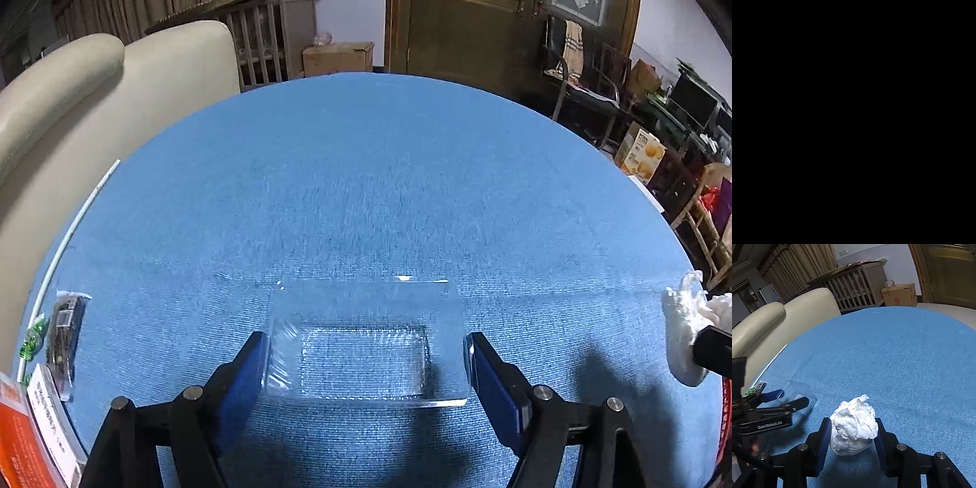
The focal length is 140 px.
point-to-point distance the point at <738, 384>–the crumpled tissue near <854, 425> ... 153 millimetres
the crumpled tissue near <854, 425> camera range ... 98 millimetres
point-to-point distance the point at <819, 282>–the point at <800, 335> ... 1813 millimetres
depth at the point at <866, 367> ... 284 millimetres
Euclidean distance the point at <942, 293> to the point at <860, 269> ... 1388 millimetres
dist the point at <866, 367> to the point at <806, 338> ... 383 millimetres
range to the point at <819, 282> ... 1921 millimetres
